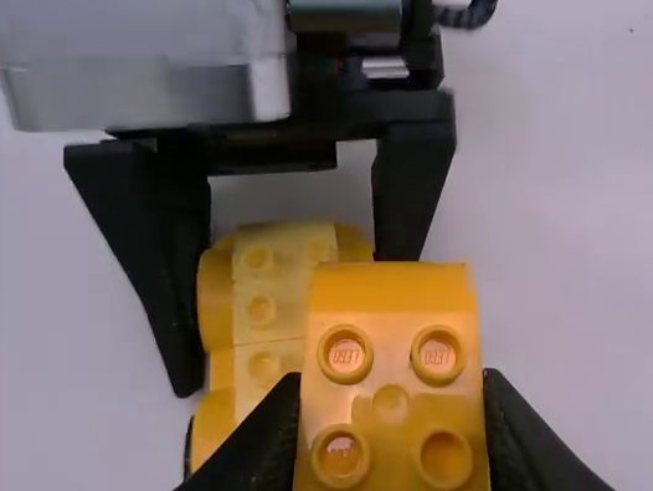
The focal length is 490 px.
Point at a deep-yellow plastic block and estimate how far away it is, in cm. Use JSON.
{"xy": [392, 430], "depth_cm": 8.2}
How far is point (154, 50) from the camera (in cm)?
7.5
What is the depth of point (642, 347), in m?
0.185
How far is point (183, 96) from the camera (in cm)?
7.9
